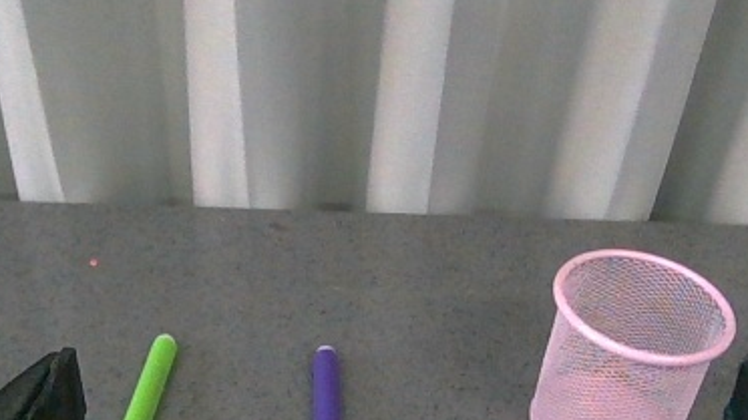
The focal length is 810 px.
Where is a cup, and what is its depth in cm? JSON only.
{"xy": [640, 324], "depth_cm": 46.2}
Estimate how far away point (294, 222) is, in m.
0.648
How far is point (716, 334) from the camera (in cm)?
39.7
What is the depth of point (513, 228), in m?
0.657
